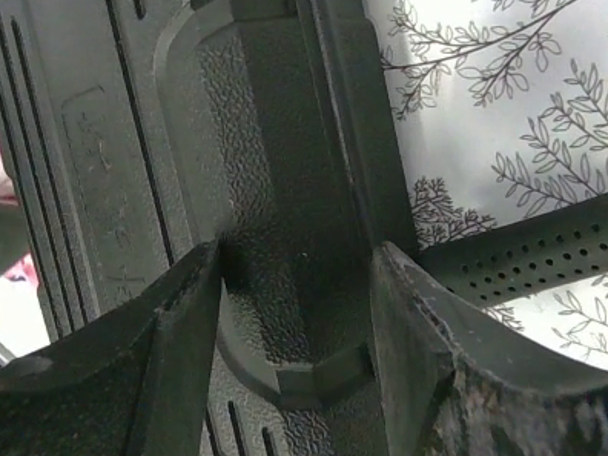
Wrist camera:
* **estimated 3D distance, the spot at pixel column 344, row 409 to the spot at pixel column 461, row 218:** 2.6 inches
* **sensor-to-case at column 295, row 280 distance:** 5.4 inches
* **estimated depth of the spot at pixel column 461, row 218:** 6.9 inches
